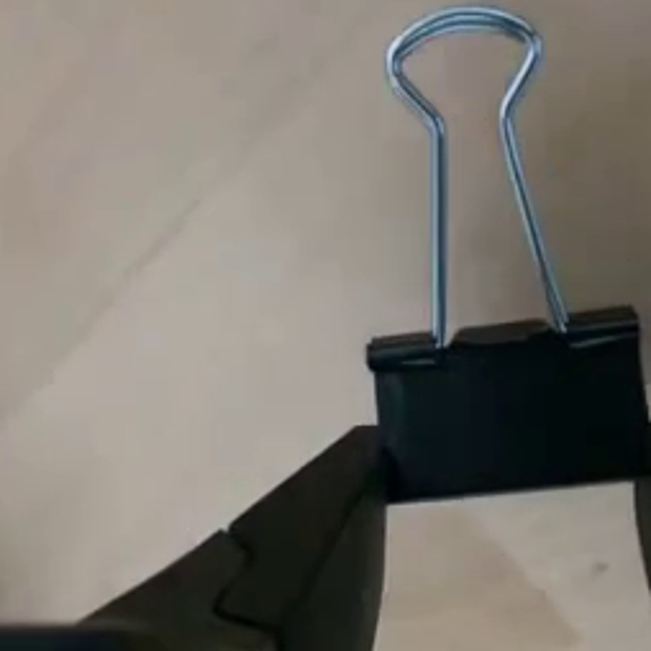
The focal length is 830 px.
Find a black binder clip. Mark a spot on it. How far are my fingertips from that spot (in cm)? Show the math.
Where the fingertips would meet: pixel (506, 459), depth: about 10.9 cm
Black binder clip: pixel (511, 403), depth: about 10.0 cm
Forward = object depth - fingertip depth = 10.0 - 10.9 = -0.9 cm
Right of the fingertips: about 0.0 cm
Down from the fingertips: about -0.8 cm
Total distance = sqrt(forward^2 + right^2 + down^2) = sqrt((-0.9)^2 + 0.0^2 + (-0.8)^2) = 1.2 cm
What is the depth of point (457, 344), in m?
0.101
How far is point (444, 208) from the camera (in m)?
0.108
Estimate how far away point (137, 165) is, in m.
0.125
